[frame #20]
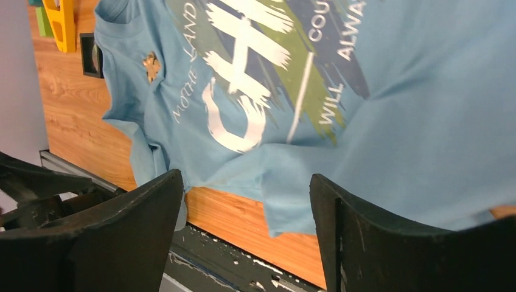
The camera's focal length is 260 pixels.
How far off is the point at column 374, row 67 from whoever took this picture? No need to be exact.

221 mm.

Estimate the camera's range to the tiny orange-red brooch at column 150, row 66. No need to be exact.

Roughly 373 mm from the viewpoint.

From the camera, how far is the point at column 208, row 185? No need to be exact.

It's about 349 mm away.

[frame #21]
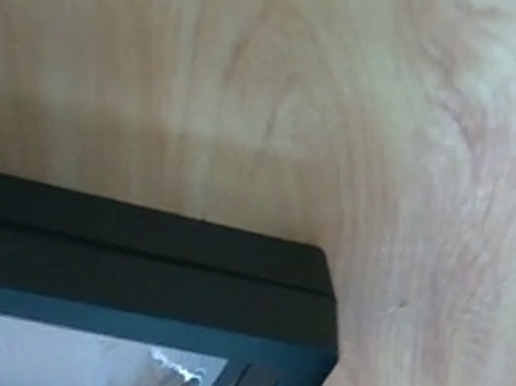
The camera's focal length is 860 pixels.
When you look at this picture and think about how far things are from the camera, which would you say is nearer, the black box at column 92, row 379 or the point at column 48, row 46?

Closer: the point at column 48, row 46

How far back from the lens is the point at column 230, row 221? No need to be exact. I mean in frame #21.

It's 130 mm away.

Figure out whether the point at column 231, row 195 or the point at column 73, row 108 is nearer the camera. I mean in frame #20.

The nearer one is the point at column 231, row 195.

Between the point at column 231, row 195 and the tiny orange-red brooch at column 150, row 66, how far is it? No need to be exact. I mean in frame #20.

The distance is about 218 mm.

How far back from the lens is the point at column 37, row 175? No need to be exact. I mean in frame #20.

284 mm from the camera.

